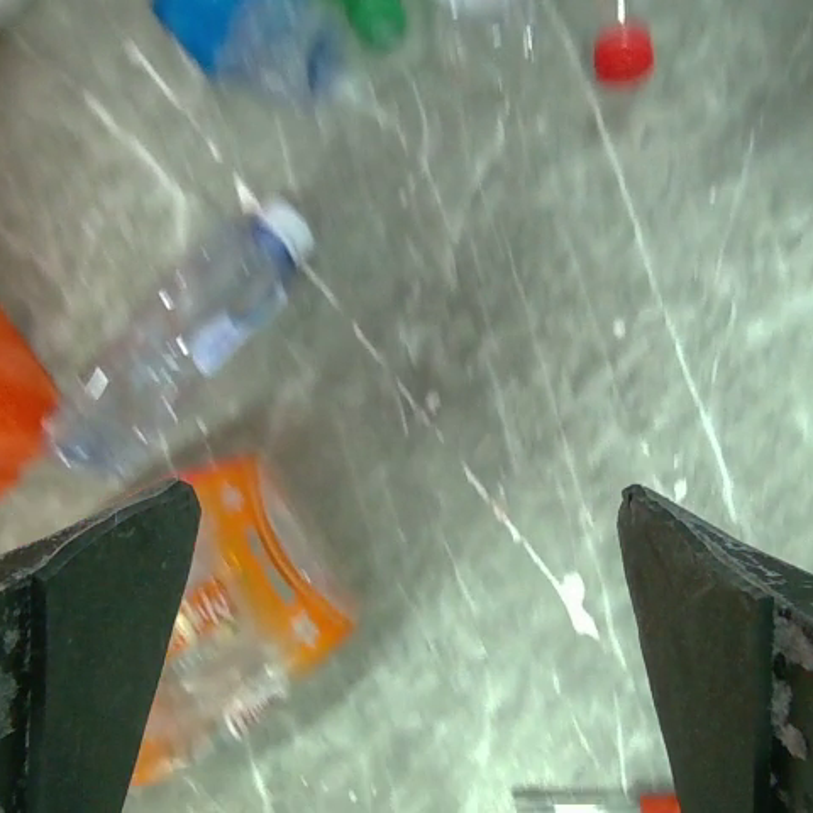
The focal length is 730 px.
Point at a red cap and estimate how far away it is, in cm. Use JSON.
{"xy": [624, 55], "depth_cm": 39.4}
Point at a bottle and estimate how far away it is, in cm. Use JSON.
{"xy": [219, 297], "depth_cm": 37.5}
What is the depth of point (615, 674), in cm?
37.9
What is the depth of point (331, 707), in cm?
37.9
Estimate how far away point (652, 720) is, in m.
0.375
